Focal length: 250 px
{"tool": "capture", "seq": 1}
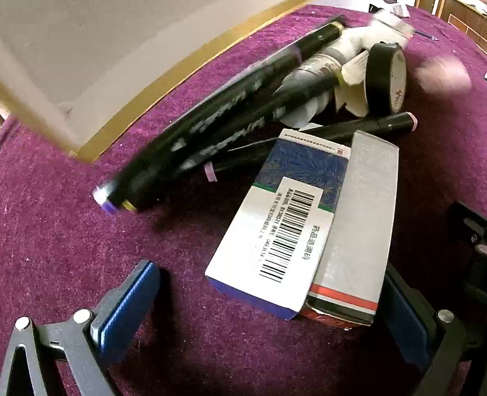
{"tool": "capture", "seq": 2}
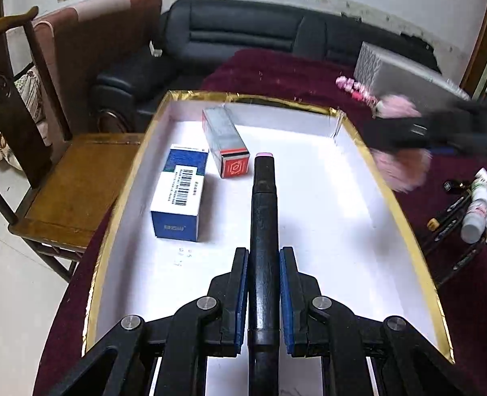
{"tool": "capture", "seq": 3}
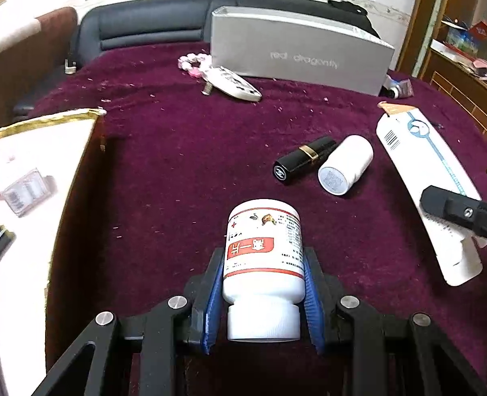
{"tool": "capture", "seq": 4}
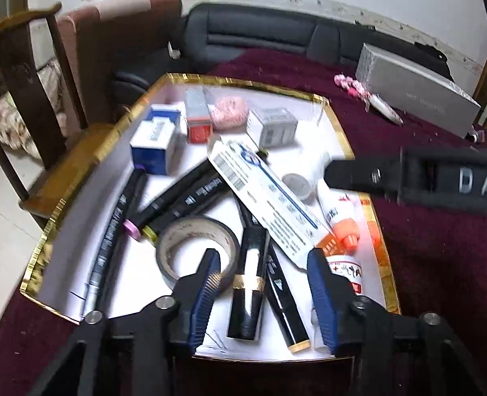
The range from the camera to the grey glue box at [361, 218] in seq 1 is 0.09 m.
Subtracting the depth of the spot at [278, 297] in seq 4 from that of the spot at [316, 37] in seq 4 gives 0.99 m.
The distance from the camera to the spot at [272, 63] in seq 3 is 0.33 m.
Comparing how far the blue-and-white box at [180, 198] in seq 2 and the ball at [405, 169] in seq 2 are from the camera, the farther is the blue-and-white box.
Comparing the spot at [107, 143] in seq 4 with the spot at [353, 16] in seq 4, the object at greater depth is the spot at [353, 16] in seq 4.
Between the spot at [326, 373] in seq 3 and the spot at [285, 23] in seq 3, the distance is 0.38 m.
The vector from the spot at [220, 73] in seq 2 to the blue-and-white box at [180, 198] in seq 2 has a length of 0.34 m.
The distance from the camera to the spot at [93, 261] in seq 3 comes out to 0.15 m.
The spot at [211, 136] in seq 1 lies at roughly 0.13 m from the camera.
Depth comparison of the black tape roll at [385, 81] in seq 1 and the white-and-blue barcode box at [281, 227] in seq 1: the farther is the black tape roll.
